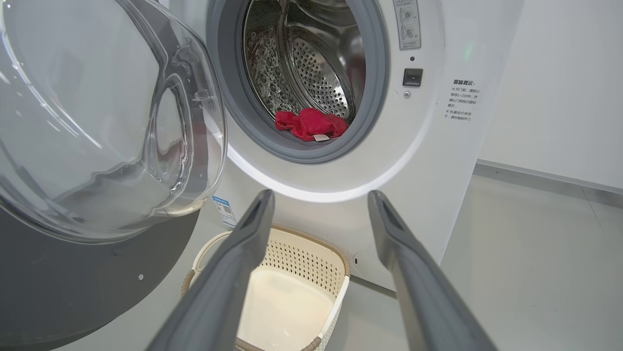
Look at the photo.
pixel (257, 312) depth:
49.3 centimeters
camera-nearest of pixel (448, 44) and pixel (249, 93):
pixel (448, 44)
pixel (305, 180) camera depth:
44.7 centimeters
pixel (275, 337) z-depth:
44.7 centimeters
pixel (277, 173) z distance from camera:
47.3 centimeters
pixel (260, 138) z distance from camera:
45.9 centimeters
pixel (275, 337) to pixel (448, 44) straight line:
51.8 centimeters
